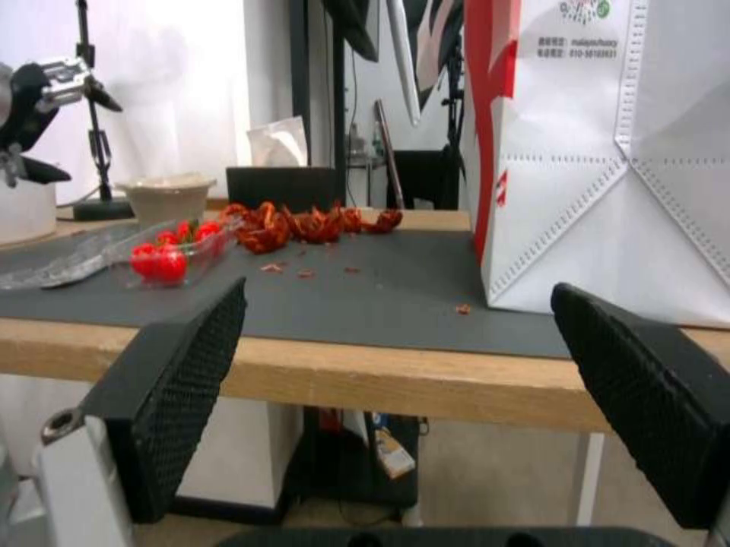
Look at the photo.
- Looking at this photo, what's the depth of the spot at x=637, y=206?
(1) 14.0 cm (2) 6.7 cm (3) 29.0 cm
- 3
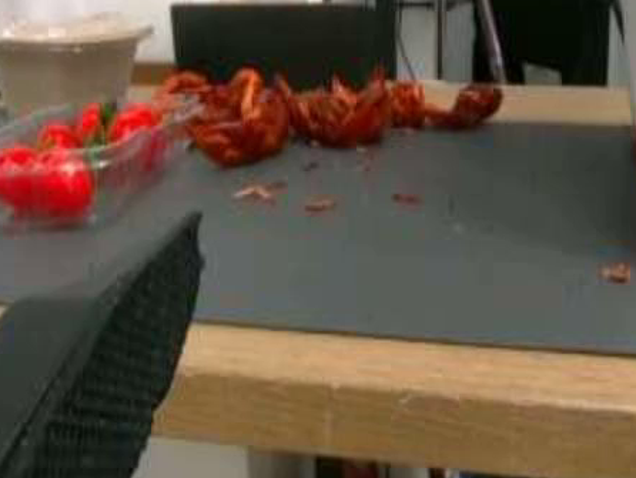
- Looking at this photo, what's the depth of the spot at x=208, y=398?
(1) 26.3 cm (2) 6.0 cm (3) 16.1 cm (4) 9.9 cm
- 1
